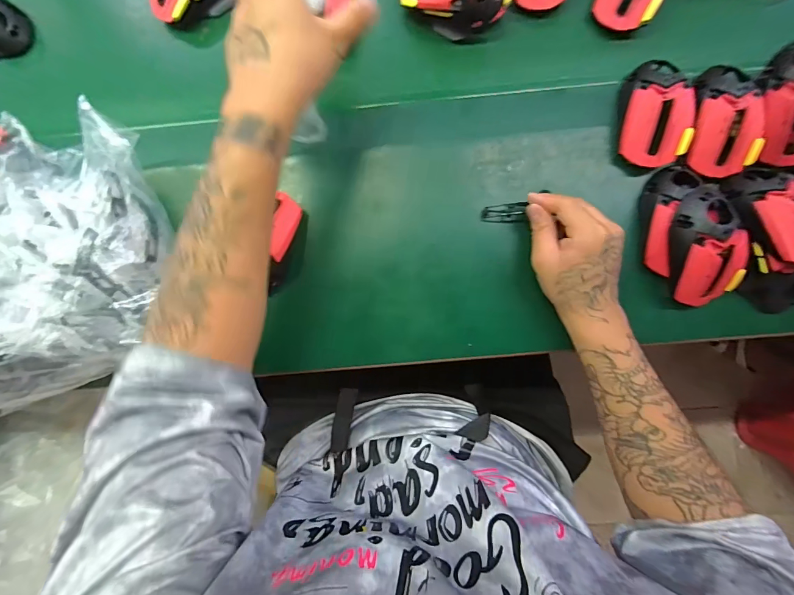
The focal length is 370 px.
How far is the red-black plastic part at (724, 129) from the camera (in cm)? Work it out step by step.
Edge pixels: (724, 65), (724, 177)
Actual size: about 12.1 cm
Apparent size = 177 - 65 = 112 px
Depth = focal length * actual size / apparent size = 370 * 12.1 / 112 = 40.0 cm
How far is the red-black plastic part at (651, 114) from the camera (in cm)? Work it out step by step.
Edge pixels: (655, 60), (655, 168)
Actual size: about 11.8 cm
Apparent size = 168 - 60 = 108 px
Depth = focal length * actual size / apparent size = 370 * 11.8 / 108 = 40.4 cm
